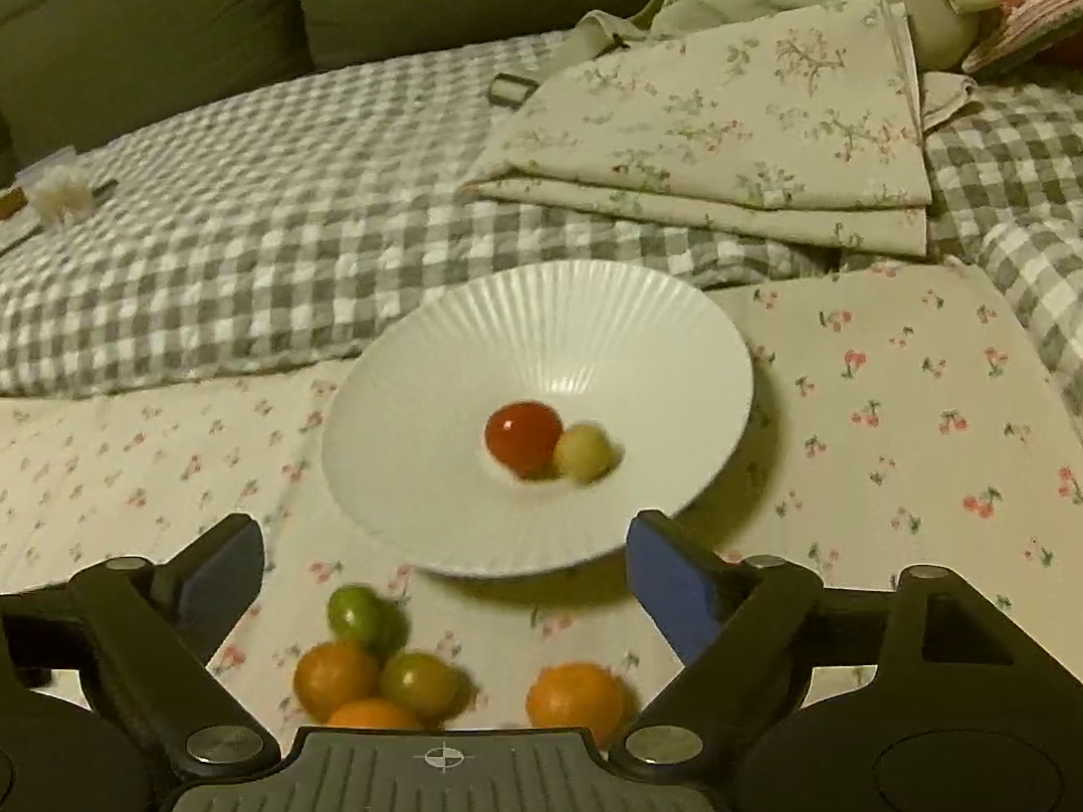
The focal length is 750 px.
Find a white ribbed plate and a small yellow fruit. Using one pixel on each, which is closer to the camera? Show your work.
White ribbed plate: pixel (621, 346), depth: about 39.7 cm
Small yellow fruit: pixel (587, 455), depth: about 34.3 cm
Compare the depths: 34.3 < 39.7
Closer: small yellow fruit
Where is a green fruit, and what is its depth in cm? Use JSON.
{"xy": [358, 618], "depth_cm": 31.0}
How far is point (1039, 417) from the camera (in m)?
0.256
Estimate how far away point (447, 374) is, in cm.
42.2
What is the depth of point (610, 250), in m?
0.443
